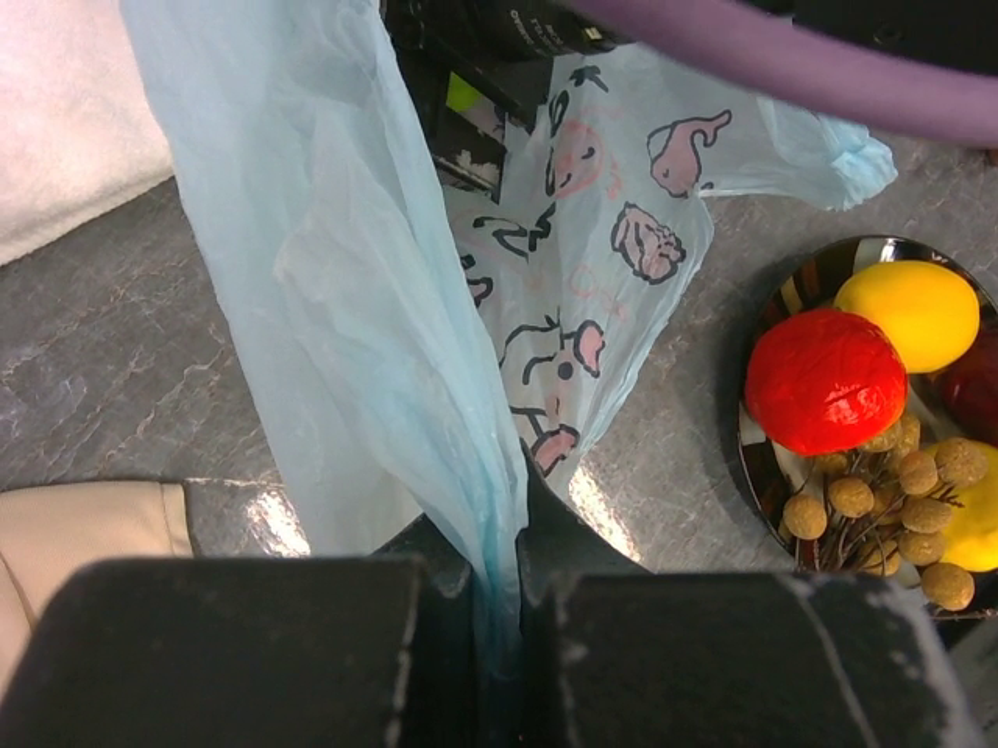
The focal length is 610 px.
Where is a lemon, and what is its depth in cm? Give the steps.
Position in the image: (927, 310)
Edges: (872, 267), (964, 351)
Size in the image = sqrt((964 - 872)^2 + (351 - 267)^2) = 125 px
Real size ≈ 7.2 cm
Depth = focal length * real size / size in the image = 610 * 7.2 / 125 = 35.1 cm
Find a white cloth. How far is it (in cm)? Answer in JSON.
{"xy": [84, 147], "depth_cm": 26.9}
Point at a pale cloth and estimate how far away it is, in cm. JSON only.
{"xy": [60, 529], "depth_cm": 28.3}
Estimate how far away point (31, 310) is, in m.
0.295
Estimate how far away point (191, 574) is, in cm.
3.5
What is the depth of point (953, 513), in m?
0.341
